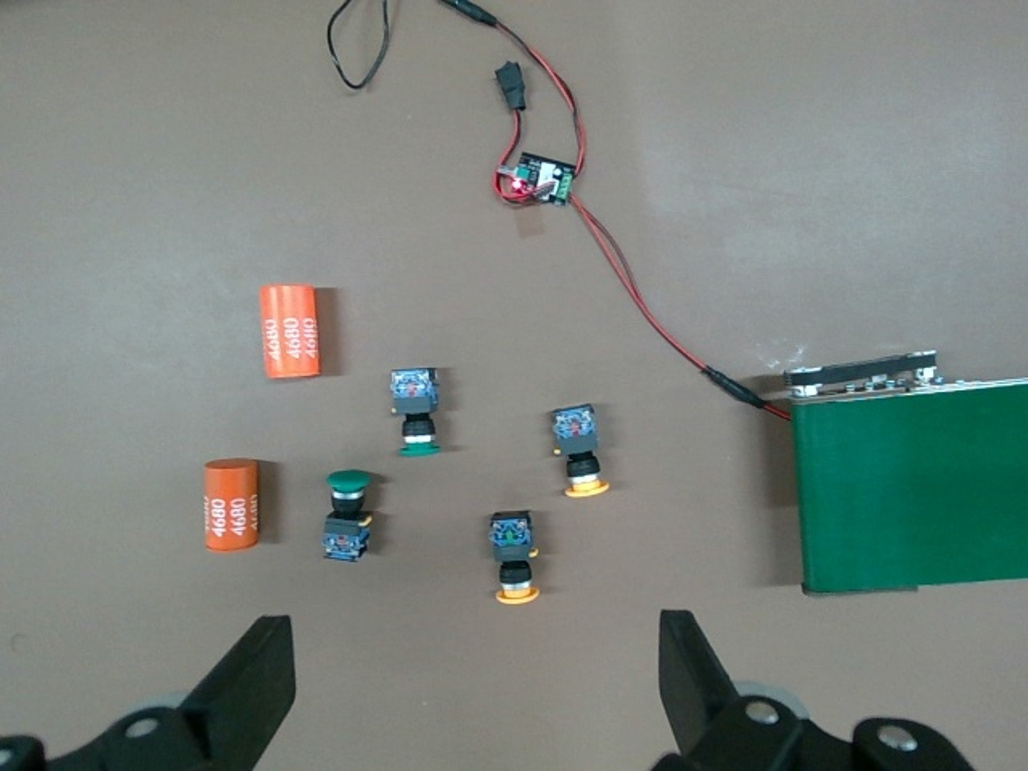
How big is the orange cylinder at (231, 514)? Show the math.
Real span ≈ 8.4 cm
Edges: (231, 458), (231, 550)
Apparent span = 550 - 458 = 92 px
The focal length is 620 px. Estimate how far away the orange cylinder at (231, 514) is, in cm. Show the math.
Distance = focal length · real span / apparent span = 620 · 8.4 / 92 = 56.6 cm
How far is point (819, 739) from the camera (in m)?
0.105
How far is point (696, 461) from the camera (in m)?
0.552
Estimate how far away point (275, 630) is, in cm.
14.1
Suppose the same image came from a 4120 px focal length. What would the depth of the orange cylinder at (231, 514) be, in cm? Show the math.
Distance = focal length · real span / apparent span = 4120 · 8.4 / 92 = 376.2 cm
